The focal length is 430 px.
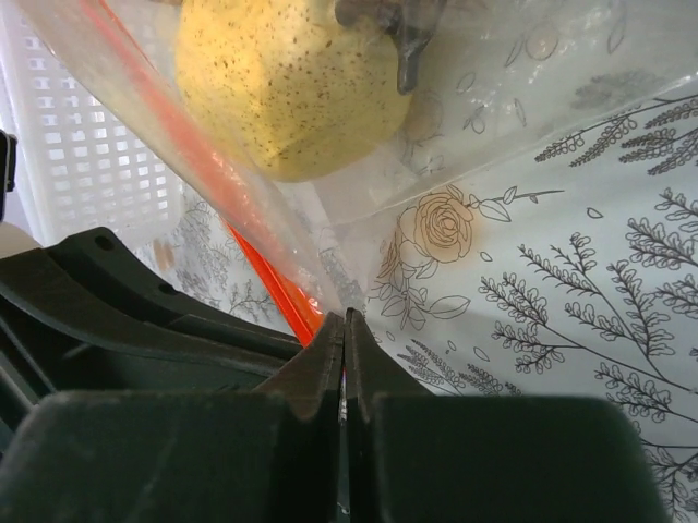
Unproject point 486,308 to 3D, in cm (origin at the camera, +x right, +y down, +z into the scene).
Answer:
(4.8, 1.5, 14.9)

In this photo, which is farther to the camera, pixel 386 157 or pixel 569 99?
pixel 386 157

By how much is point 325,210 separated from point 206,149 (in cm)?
7.0

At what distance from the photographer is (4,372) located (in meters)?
0.14

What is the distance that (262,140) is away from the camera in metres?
0.13

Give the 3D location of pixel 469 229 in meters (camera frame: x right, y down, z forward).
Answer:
(0.041, -0.013, 0.147)

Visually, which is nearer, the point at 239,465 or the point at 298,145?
the point at 239,465

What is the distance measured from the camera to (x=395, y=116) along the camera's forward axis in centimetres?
13.4

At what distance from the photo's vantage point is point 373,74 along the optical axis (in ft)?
0.39

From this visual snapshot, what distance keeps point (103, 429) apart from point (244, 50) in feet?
0.36

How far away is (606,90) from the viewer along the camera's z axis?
106 millimetres

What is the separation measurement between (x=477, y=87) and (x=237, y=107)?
0.07m

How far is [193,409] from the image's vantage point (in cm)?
3.4

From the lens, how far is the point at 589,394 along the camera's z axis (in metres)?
0.13

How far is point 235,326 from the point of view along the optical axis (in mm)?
164

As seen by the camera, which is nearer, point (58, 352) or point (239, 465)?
point (239, 465)
